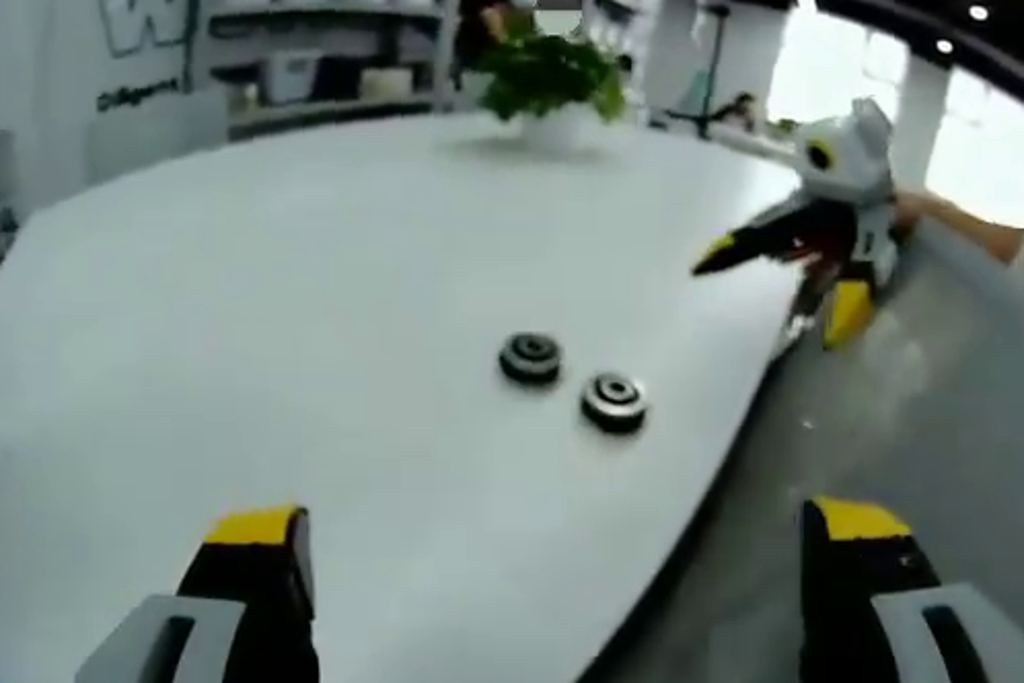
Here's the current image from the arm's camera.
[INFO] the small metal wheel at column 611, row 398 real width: 4.2 cm
